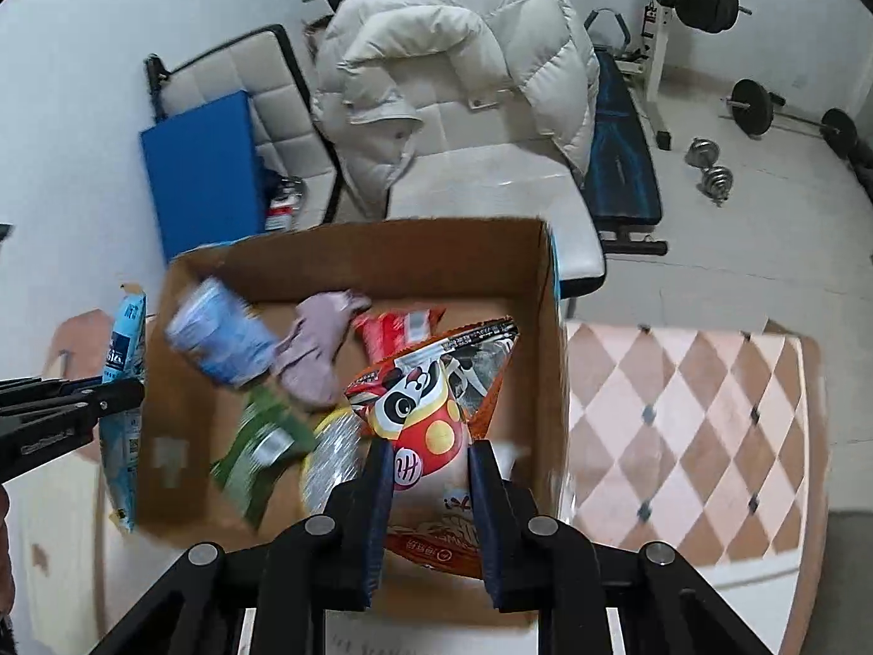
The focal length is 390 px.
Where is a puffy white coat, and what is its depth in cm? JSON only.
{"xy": [549, 59], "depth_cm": 60.4}
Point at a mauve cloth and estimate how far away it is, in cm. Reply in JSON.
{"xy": [316, 352], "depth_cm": 34.0}
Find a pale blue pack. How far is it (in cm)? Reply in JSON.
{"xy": [218, 333], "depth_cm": 33.7}
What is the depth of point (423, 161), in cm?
86.9
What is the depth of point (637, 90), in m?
1.39
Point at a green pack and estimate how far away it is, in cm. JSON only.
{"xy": [262, 447], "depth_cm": 30.5}
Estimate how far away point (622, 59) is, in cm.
133.7
